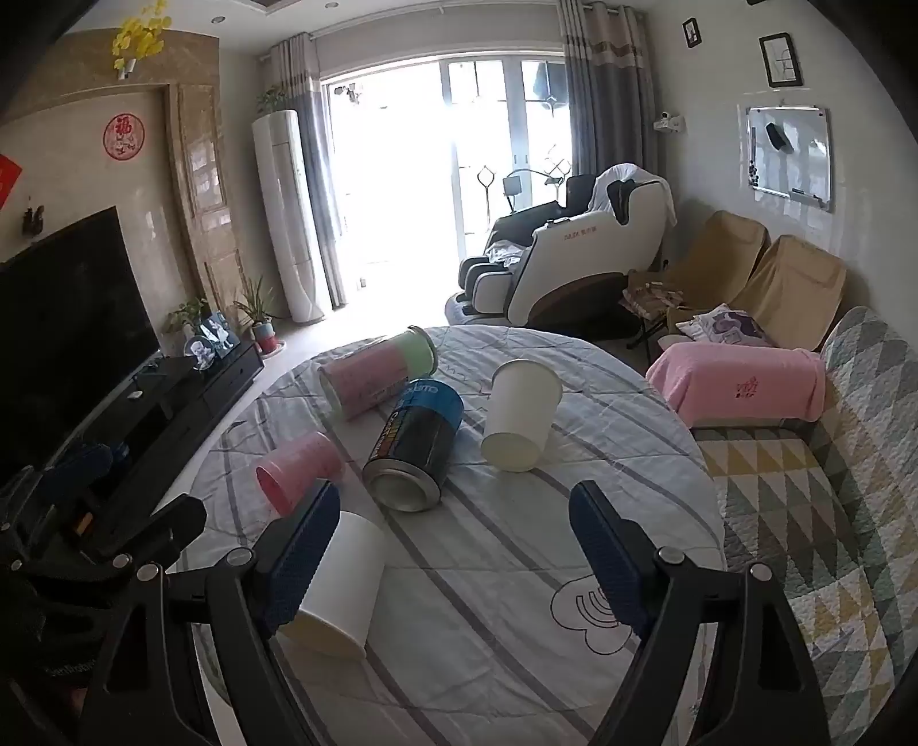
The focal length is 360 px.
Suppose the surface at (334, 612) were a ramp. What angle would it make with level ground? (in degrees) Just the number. 53
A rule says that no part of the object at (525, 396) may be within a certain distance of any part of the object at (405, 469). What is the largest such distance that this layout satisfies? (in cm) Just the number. 2.4
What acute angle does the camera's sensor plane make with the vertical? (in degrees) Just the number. 31
